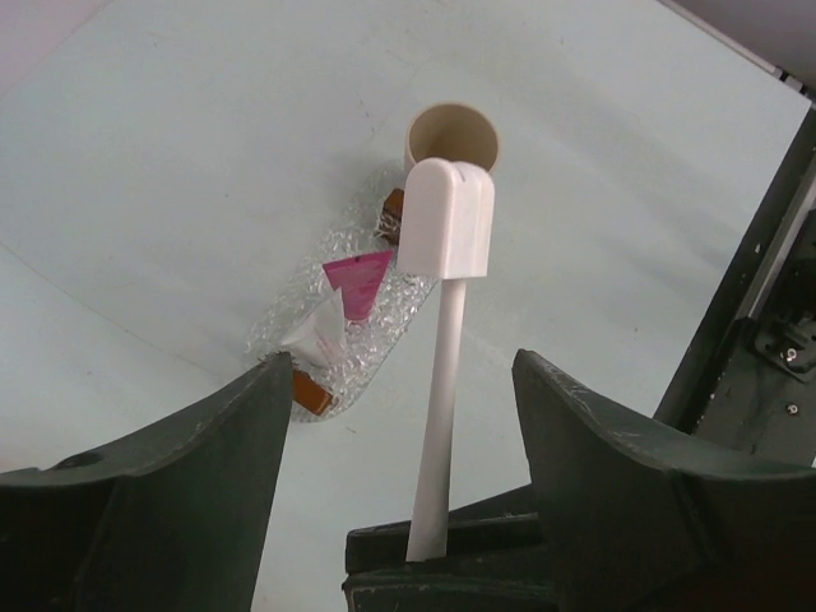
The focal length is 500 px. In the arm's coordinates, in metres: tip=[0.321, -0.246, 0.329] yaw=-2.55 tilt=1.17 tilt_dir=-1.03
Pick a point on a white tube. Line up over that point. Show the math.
White tube: pixel (429, 523)
Going straight down, the gripper lands at: (377, 427)
Error right in the image ≈ 0.006 m
Error up in the image ≈ -0.044 m
Image right, in the arm's axes = (cos(yaw), sin(yaw)) = (cos(-2.55), sin(-2.55)) = (-0.830, -0.558)
Image up, in the arm's axes = (-sin(yaw), cos(yaw)) = (0.558, -0.830)
Move = error right * image right + error up * image up = 0.006 * (-0.830, -0.558) + (-0.044) * (0.558, -0.830) = (-0.030, 0.033) m
New position = tip + move = (0.321, -0.246) + (-0.030, 0.033) = (0.291, -0.213) m
Distance to move = sqrt((-0.030)^2 + 0.033^2) = 0.045 m
Lined up before moving (within 0.02 m)? 0.045 >= 0.02, so no
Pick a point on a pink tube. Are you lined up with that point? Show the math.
Pink tube: pixel (358, 274)
Going straight down, the gripper lands at: (377, 427)
Error right in the image ≈ -0.017 m
Error up in the image ≈ 0.091 m
Image right, in the arm's axes = (cos(yaw), sin(yaw)) = (cos(-2.55), sin(-2.55)) = (-0.830, -0.558)
Image up, in the arm's axes = (-sin(yaw), cos(yaw)) = (0.558, -0.830)
Move = error right * image right + error up * image up = -0.017 * (-0.830, -0.558) + 0.091 * (0.558, -0.830) = (0.065, -0.066) m
New position = tip + move = (0.321, -0.246) + (0.065, -0.066) = (0.386, -0.312) m
Distance to move = sqrt(0.065^2 + (-0.066)^2) = 0.093 m
Lined up (within 0.02 m)? 0.093 >= 0.02, so no
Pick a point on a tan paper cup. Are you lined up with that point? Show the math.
Tan paper cup: pixel (454, 133)
Going straight down, the gripper lands at: (377, 427)
Error right in the image ≈ 0.063 m
Error up in the image ≈ 0.248 m
Image right, in the arm's axes = (cos(yaw), sin(yaw)) = (cos(-2.55), sin(-2.55)) = (-0.830, -0.558)
Image up, in the arm's axes = (-sin(yaw), cos(yaw)) = (0.558, -0.830)
Move = error right * image right + error up * image up = 0.063 * (-0.830, -0.558) + 0.248 * (0.558, -0.830) = (0.086, -0.241) m
New position = tip + move = (0.321, -0.246) + (0.086, -0.241) = (0.407, -0.487) m
Distance to move = sqrt(0.086^2 + (-0.241)^2) = 0.256 m
Lined up (within 0.02 m)? 0.256 >= 0.02, so no
